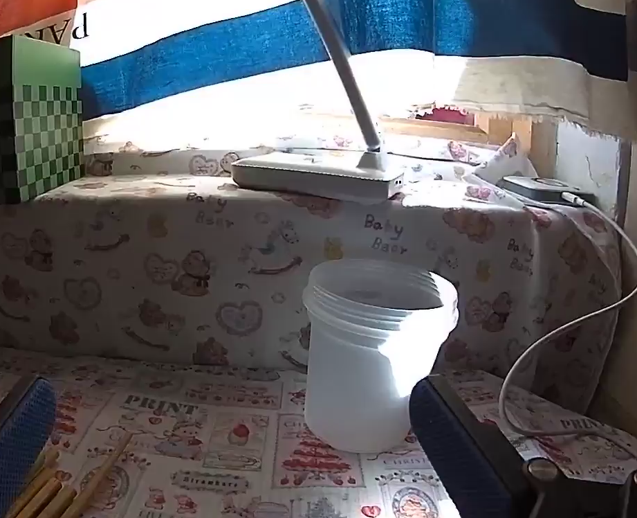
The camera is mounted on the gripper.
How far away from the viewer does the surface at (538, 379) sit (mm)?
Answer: about 376 mm
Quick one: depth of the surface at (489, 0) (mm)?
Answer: about 306 mm
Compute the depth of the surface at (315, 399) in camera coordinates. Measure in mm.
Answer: about 263 mm
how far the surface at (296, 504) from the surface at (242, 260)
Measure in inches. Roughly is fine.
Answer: about 7 in
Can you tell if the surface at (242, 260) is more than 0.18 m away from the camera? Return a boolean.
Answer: true
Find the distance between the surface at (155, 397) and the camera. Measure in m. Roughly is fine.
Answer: about 0.28 m
